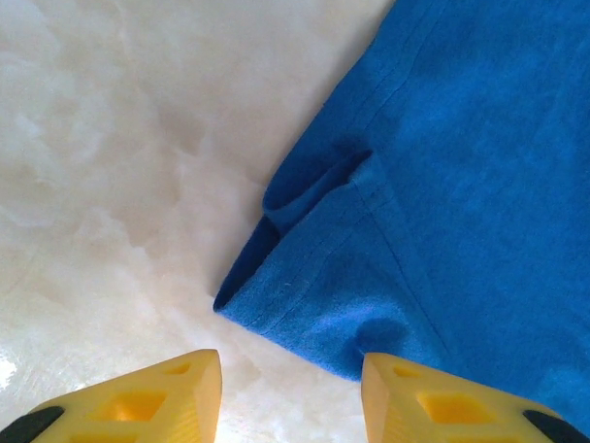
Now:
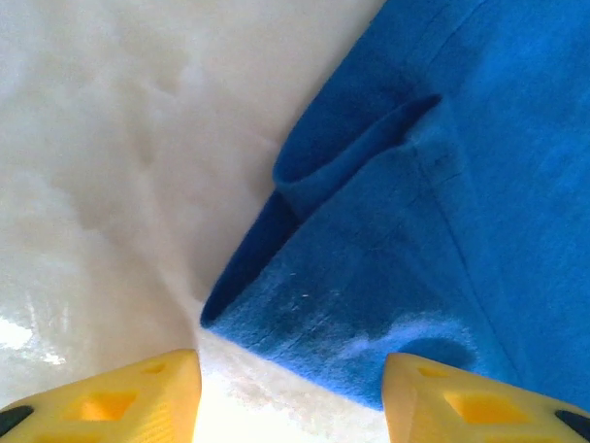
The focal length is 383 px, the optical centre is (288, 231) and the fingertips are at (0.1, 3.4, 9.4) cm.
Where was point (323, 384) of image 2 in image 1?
[301, 353]
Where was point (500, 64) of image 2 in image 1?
[414, 127]
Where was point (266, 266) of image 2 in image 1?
[260, 266]
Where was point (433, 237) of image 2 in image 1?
[374, 246]
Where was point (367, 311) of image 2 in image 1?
[329, 296]
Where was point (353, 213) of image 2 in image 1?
[317, 229]
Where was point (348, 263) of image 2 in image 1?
[315, 263]
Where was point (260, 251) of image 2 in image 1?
[254, 257]
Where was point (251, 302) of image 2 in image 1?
[250, 291]
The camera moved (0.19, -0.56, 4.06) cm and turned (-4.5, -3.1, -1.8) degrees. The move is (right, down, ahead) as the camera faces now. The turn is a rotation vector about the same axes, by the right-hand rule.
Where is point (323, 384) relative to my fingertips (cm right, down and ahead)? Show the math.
Same point in image 1: (301, 353)
Lens distortion: small
Without the rotation = (301, 353) rotated by (4.5, 3.1, 1.8) degrees = (318, 322)
Parallax in y = 322 - 384 = -62 px
Pixels from centre = 322 - 231 = 91 px
Depth = (focal length * move down - pixels from centre * move ahead) / parallax = (383 * (-0.56) - 91 * 4.06) / (-62) = (-214.48 - 369.46) / (-62) = -583.94 / (-62) = 9.4 cm
Right of the camera = (x - centre x) * depth / focal length = (323 - 288) * 9.4 / 383 = 0.9 cm
Down from the camera = (y - centre y) * depth / focal length = (384 - 231) * 9.4 / 383 = 3.8 cm
Offset = (right, down, depth) - fingertips = (0.9, 3.8, 9.4) - (0.1, 3.4, 9.4) = (0.8, 0.4, 0.0) cm
Would the fingertips close on that exact spot? yes
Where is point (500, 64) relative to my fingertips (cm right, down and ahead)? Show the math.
Same point in image 1: (414, 127)
Lens distortion: small
Without the rotation = (414, 127) rotated by (4.5, 3.1, 1.8) degrees = (445, 96)
Parallax in x = 445 - 500 = -55 px
Pixels from centre = 445 - 288 = 157 px
Depth = (focal length * move right - pixels from centre * move ahead) / parallax = (383 * 0.19 - 157 * 4.06) / (-55) = (72.77 - 637.42) / (-55) = -564.65 / (-55) = 10.3 cm
Right of the camera = (x - centre x) * depth / focal length = (500 - 288) * 10.3 / 383 = 5.7 cm
Down from the camera = (y - centre y) * depth / focal length = (64 - 231) * 10.3 / 383 = -4.5 cm
Offset = (right, down, depth) - fingertips = (5.7, -4.5, 10.3) - (0.1, 3.4, 9.4) = (5.6, -7.9, 0.9) cm
Would the fingertips close on that exact spot? no
